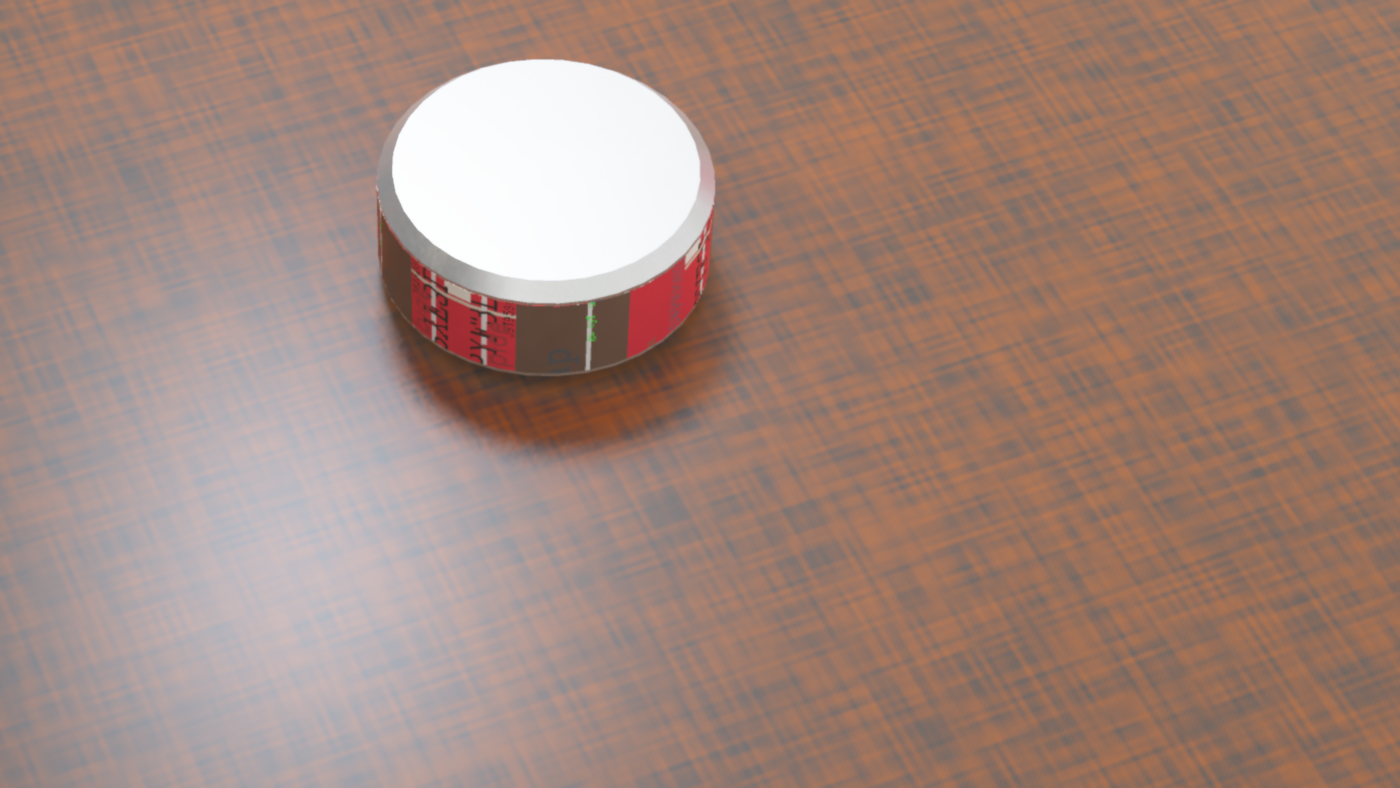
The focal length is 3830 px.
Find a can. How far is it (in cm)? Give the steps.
Location: (545, 217)
Edges: (377, 218), (713, 218)
Apparent span = 713 − 377 = 336 px
Real span ≈ 8.4 cm
Depth = focal length × real span / apparent span = 3830 × 8.4 / 336 = 95.8 cm
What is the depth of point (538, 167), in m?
0.96
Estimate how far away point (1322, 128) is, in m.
1.03
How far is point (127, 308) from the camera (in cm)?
96.8
